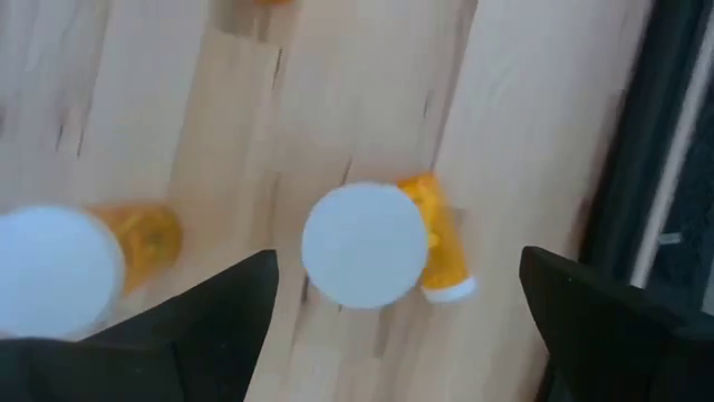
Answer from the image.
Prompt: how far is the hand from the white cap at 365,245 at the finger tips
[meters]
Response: approximately 0.017 meters

